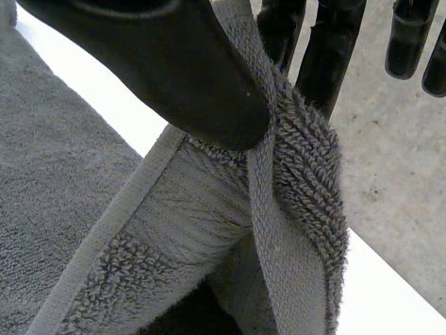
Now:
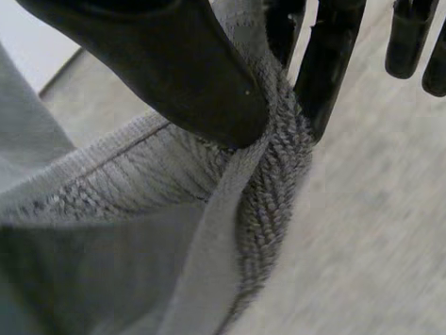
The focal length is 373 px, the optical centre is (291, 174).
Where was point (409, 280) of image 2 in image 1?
out of view
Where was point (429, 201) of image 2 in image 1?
out of view
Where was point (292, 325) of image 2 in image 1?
[417, 153]
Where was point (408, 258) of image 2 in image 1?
out of view
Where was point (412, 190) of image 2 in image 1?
out of view
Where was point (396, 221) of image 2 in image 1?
out of view
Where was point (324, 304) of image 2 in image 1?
out of view
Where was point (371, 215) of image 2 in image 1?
out of view
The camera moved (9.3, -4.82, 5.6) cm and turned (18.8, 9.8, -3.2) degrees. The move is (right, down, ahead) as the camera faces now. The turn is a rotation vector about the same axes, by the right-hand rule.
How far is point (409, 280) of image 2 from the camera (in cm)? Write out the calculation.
Same point in image 1: out of view, so can't triangulate
Depth ≈ 51.7 cm
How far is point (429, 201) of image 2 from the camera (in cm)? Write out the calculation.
Same point in image 1: out of view, so can't triangulate
Depth ≈ 54.4 cm
